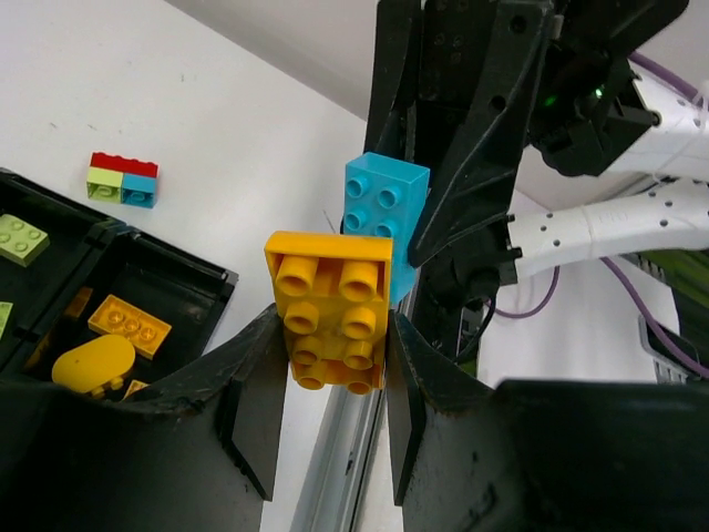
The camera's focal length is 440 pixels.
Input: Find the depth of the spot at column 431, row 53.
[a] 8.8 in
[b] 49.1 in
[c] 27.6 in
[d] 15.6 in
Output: [a] 8.8 in
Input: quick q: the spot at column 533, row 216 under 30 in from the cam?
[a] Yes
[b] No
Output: [a] Yes
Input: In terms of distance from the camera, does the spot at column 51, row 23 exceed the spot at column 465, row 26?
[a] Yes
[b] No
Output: [a] Yes
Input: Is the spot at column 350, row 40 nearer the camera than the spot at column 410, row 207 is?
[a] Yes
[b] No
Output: [b] No
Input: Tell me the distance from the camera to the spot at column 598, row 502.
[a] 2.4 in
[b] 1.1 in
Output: [b] 1.1 in
